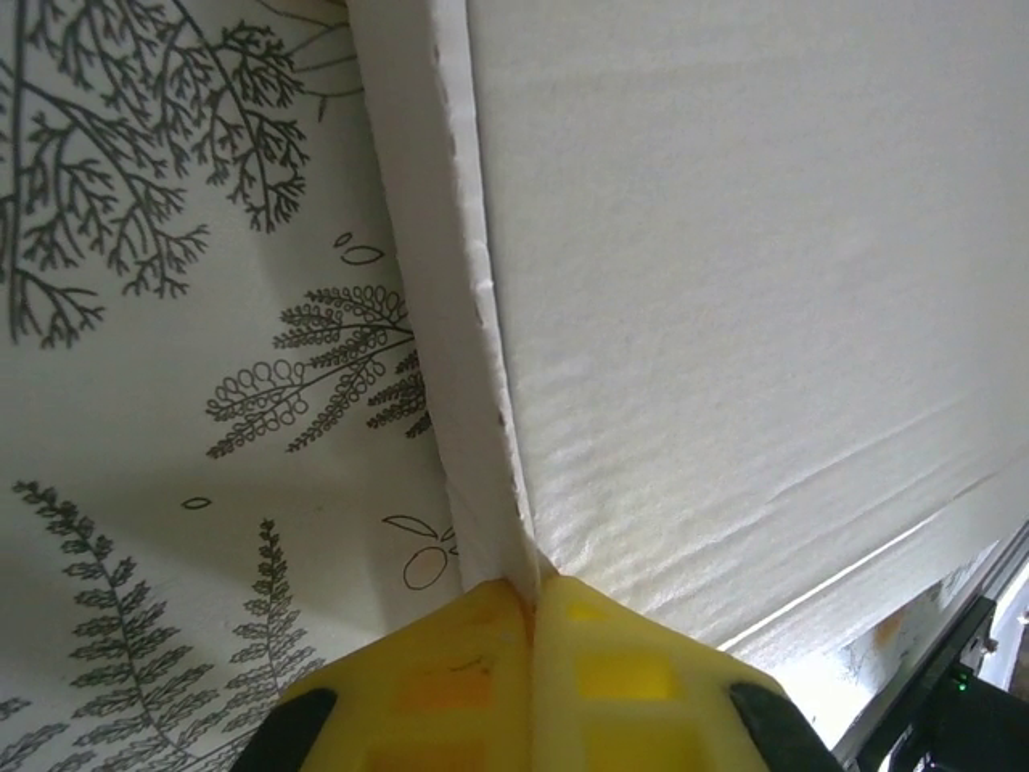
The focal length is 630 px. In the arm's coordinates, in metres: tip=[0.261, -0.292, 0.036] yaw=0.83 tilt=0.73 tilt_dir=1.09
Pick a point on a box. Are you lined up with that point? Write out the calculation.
Box: pixel (468, 404)
Where the gripper would land if it went straight down: (460, 565)
Gap right in the image ≈ 0.002 m
Gap up in the image ≈ 0.029 m
Image right, in the arm's axes = (cos(yaw), sin(yaw)) = (cos(0.83), sin(0.83)) = (0.675, 0.738)
Image up, in the arm's axes = (-sin(yaw), cos(yaw)) = (-0.738, 0.675)
Move = gap right × image right + gap up × image up = 0.002 × (0.675, 0.738) + 0.029 × (-0.738, 0.675) = (-0.020, 0.021) m
Goal = tip + move = (0.261, -0.292) + (-0.020, 0.021) = (0.241, -0.271) m
Distance to move = √((-0.020)² + 0.021²) = 0.029 m
Lined up (within 0.02 m)? 0.029 ≥ 0.02, so no
